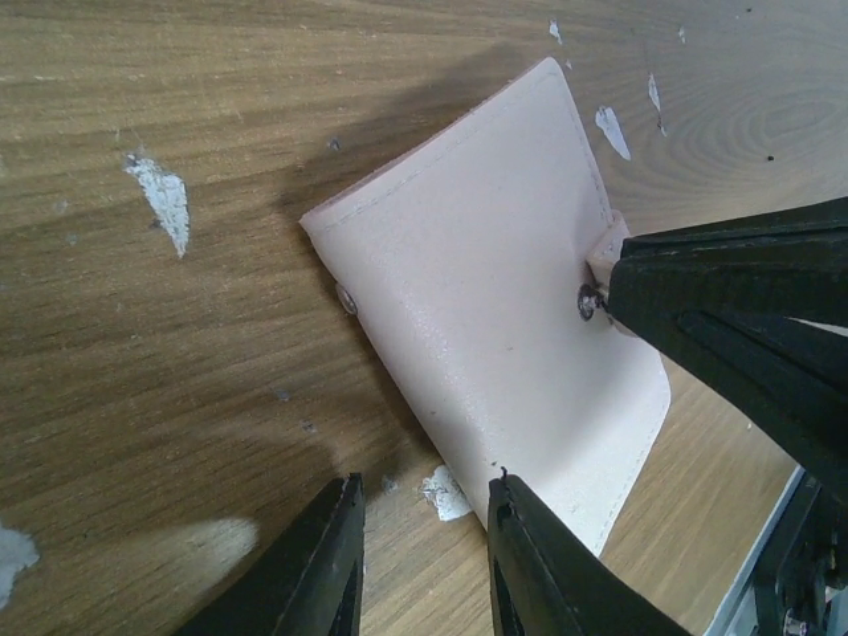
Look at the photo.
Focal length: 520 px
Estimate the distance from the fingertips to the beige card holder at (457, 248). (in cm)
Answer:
The gap is 5 cm.
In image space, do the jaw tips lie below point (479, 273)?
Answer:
Yes.
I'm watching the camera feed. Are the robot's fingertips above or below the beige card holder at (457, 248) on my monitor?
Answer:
The robot's fingertips appear below the beige card holder at (457, 248) in the image.
